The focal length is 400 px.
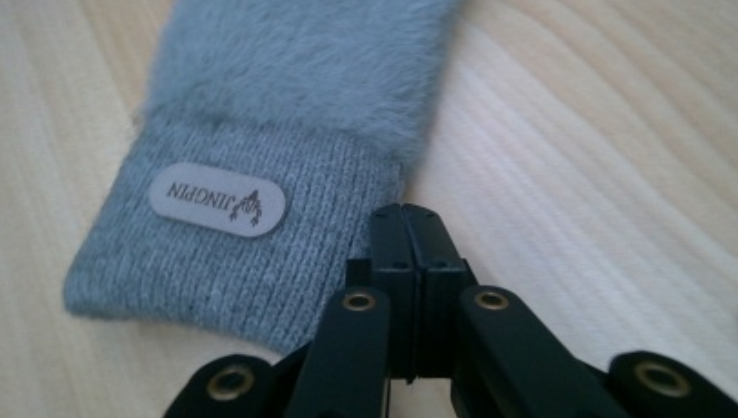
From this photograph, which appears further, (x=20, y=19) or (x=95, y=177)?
(x=20, y=19)

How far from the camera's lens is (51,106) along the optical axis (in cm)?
15.4

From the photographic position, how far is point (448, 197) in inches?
5.13

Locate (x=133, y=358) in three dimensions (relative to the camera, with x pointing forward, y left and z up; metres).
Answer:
(0.120, 0.072, -0.046)

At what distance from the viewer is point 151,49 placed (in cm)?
16.0

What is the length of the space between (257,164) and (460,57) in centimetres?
8.8

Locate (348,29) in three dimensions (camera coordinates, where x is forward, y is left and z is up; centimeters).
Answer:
(14.8, 0.8, 6.7)

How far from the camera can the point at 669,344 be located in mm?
110

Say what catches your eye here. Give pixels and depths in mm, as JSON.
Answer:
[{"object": "label", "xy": [219, 199], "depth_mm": 105}]

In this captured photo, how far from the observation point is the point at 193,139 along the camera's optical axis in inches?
4.70

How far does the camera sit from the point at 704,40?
0.143m

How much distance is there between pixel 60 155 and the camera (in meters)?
0.146

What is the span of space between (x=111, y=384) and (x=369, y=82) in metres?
0.127

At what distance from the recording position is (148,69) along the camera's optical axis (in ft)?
0.513

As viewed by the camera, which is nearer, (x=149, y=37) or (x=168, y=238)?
(x=168, y=238)

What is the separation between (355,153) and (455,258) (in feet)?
0.166

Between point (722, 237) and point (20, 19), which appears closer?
point (722, 237)

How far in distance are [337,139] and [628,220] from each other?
0.096m
